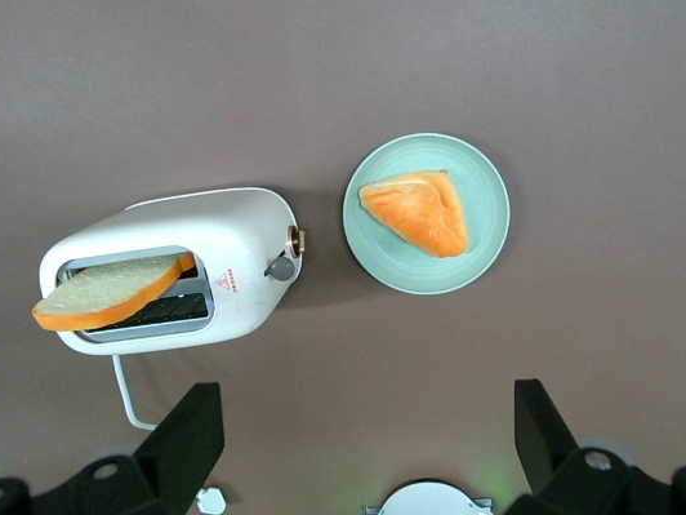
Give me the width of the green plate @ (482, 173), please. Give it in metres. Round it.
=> Approximately 0.20 m.
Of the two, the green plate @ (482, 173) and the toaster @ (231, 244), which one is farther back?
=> The farther one is the green plate.
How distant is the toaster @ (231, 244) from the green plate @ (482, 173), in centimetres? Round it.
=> They're about 30 cm apart.
